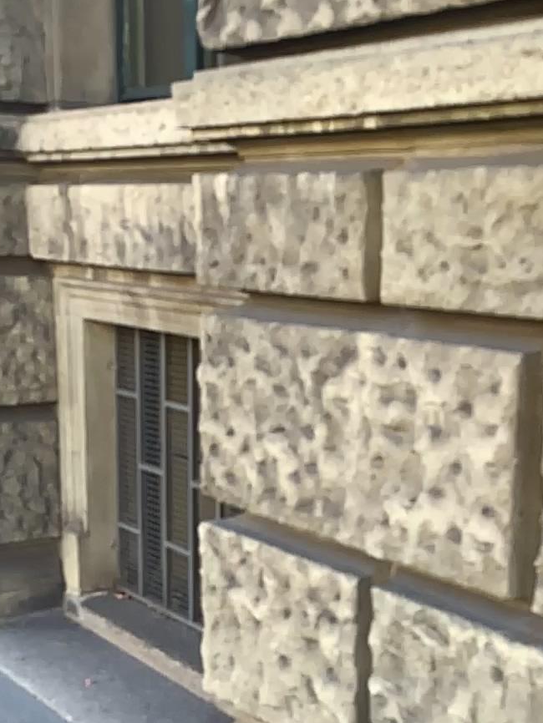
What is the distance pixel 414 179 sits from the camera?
249 cm

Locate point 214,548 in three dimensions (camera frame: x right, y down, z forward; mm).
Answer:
(-136, 447, 3134)

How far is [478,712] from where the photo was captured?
2.38 meters

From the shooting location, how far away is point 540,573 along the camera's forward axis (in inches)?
88.8

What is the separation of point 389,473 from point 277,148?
0.78 m

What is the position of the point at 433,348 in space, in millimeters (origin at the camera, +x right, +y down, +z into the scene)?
(302, -23, 2467)

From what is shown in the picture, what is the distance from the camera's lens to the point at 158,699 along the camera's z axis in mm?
3936

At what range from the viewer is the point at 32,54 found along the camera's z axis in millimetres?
4627

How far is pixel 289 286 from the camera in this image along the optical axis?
9.23 feet

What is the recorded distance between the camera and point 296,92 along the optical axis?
2.75m

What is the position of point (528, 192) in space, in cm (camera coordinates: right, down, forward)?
(43, -28, 224)

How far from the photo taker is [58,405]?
4805mm

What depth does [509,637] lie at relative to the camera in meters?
2.32
